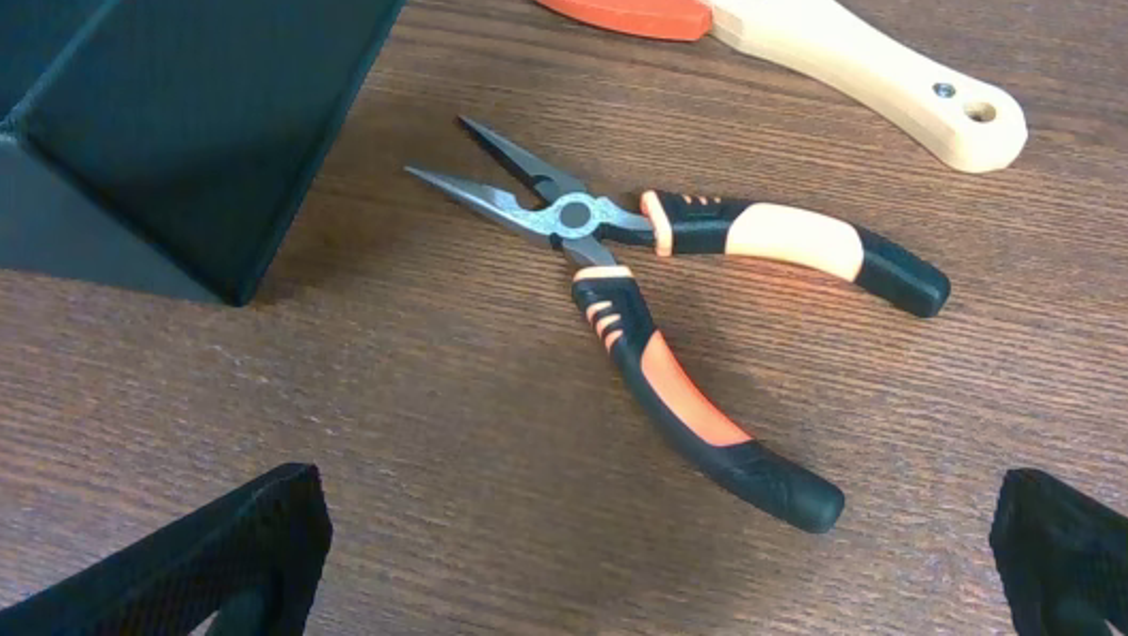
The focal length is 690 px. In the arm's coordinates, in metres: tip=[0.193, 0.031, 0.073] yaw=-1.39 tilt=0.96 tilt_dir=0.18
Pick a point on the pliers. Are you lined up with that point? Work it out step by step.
Pliers: pixel (687, 223)
Where the gripper would land if it went straight down: (661, 570)
Offset right in the picture: about 0.007 m
Offset up in the picture: about 0.089 m
Picture right, in the arm's axes = (cos(yaw), sin(yaw)) = (cos(-1.39), sin(-1.39)) = (0.180, -0.984)
Picture up, in the arm's axes = (-sin(yaw), cos(yaw)) = (0.984, 0.180)
Move = offset right * picture right + offset up * picture up = 0.007 * (0.180, -0.984) + 0.089 * (0.984, 0.180) = (0.089, 0.009) m
Goal = tip + move = (0.193, 0.031) + (0.089, 0.009) = (0.282, 0.040) m
Distance to move = sqrt(0.089^2 + 0.009^2) = 0.089 m
Lined up (within 0.02 m)? 0.089 >= 0.02, so no
